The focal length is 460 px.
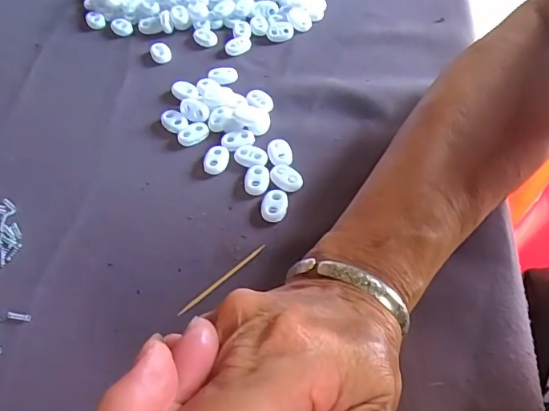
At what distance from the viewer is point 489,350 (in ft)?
0.736

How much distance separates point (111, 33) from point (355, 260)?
318 mm

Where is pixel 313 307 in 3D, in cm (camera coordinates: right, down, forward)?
(1.3, 3.5, 15.8)

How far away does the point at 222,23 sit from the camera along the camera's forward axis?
398 mm

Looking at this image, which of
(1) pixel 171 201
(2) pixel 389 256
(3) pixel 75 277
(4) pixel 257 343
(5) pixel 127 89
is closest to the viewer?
(4) pixel 257 343

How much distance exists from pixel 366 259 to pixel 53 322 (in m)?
0.166

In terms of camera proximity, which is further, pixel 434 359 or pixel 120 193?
pixel 120 193

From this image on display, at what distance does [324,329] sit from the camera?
5.68 inches

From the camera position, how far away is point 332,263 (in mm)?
201

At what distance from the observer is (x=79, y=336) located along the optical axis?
0.239 m

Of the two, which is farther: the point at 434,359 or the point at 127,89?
the point at 127,89

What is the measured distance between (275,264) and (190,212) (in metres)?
0.065

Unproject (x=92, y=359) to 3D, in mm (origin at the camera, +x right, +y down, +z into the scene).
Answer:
(-91, 77, 232)

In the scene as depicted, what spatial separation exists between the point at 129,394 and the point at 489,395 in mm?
171

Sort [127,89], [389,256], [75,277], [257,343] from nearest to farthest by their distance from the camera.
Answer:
1. [257,343]
2. [389,256]
3. [75,277]
4. [127,89]

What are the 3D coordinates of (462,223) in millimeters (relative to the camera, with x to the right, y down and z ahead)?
(93, 9, 229)

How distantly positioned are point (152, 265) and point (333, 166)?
5.05 inches

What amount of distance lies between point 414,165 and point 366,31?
205 millimetres

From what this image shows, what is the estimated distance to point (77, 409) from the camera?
21.8 cm

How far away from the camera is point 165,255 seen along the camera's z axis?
10.54 inches

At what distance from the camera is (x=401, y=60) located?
0.370 m

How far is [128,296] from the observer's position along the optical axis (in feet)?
0.829

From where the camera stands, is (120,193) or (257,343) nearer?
(257,343)
